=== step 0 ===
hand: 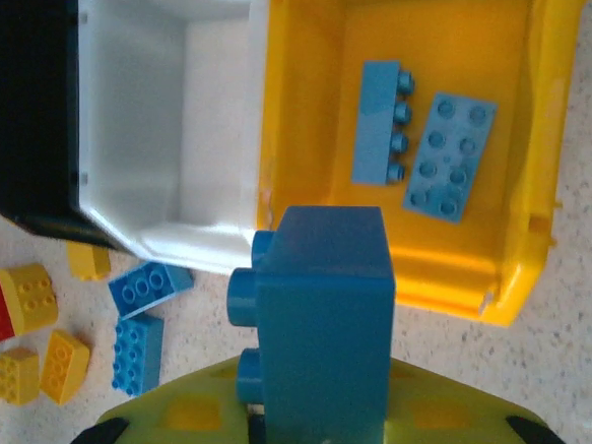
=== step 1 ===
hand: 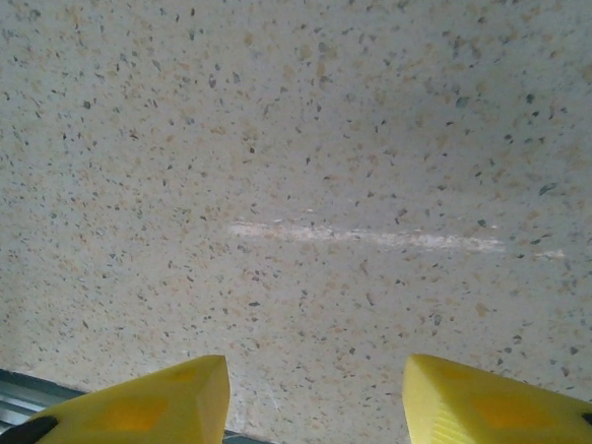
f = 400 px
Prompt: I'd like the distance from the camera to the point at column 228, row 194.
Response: Somewhere near 16.1 centimeters.

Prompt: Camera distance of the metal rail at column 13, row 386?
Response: It's about 32.2 centimeters away.

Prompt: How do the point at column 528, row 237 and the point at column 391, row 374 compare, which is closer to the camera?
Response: It's the point at column 528, row 237.

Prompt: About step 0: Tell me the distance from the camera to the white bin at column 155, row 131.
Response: The depth is 27.1 centimeters.

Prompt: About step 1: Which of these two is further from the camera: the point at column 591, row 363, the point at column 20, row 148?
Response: I think the point at column 20, row 148.

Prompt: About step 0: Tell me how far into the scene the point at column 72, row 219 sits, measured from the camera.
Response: It's roughly 29.8 centimeters from the lens.

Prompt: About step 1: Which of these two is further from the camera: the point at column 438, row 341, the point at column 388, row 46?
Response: The point at column 438, row 341 is more distant.

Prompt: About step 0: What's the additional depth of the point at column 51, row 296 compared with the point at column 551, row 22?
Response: Estimated 23.8 centimeters.

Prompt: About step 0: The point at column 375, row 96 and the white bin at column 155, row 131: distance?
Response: About 15.1 centimeters, straight-line.

